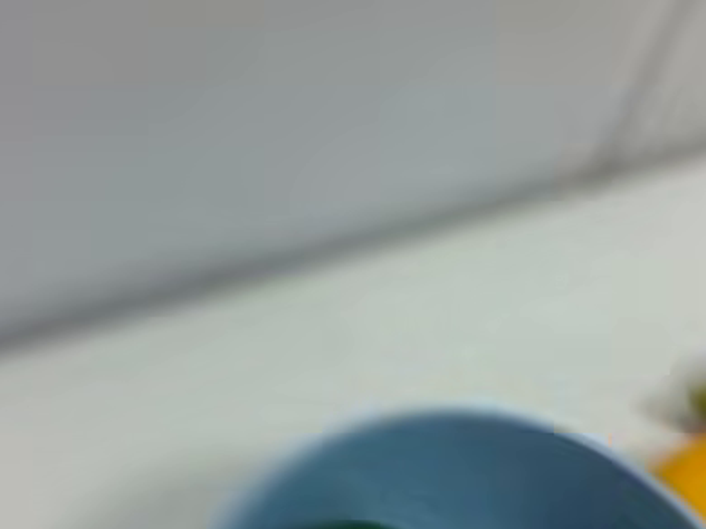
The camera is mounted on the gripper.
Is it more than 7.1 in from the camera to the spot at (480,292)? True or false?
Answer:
True
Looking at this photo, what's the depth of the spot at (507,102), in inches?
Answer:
Roughly 15.7 in
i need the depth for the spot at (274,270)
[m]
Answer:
Roughly 0.417 m
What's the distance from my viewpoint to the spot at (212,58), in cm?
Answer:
Roughly 31.6 cm
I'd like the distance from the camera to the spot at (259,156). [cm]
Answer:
Roughly 36.7 cm
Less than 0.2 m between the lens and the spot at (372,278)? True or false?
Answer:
False
